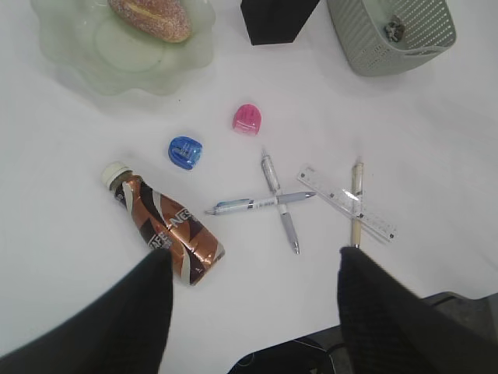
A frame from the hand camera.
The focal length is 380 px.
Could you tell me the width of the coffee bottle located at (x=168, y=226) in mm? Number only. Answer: 53
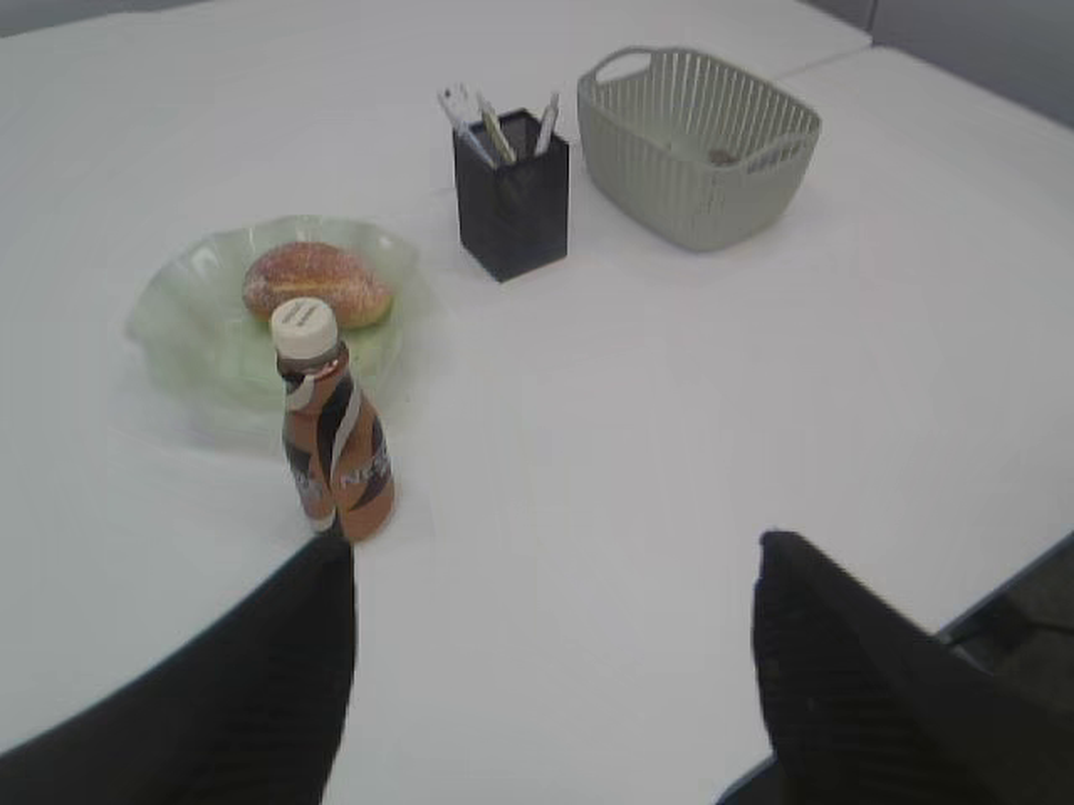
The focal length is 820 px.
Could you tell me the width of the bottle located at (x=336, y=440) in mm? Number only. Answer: 51
